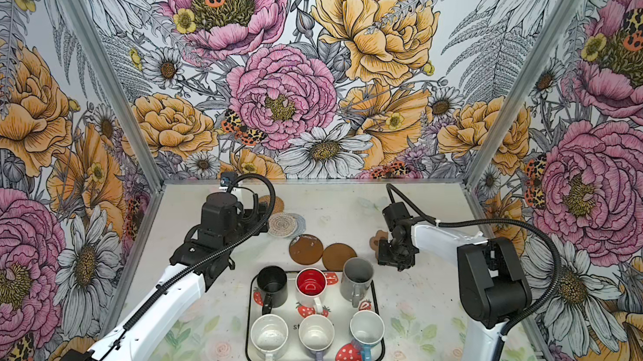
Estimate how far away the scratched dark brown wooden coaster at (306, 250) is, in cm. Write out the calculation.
Edges: (289, 255), (323, 244)
Real size ≈ 11.4 cm
Apparent size = √((323 - 289)² + (255 - 244)²) = 36 px
Focal length ≈ 330 px
Depth = focal length × real size / apparent size = 330 × 11.4 / 36 = 104.5 cm
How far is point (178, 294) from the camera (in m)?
0.511
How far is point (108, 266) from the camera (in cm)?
96.5
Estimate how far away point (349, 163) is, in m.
1.233
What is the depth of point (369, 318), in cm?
79.8
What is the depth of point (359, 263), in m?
0.882
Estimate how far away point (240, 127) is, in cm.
110.8
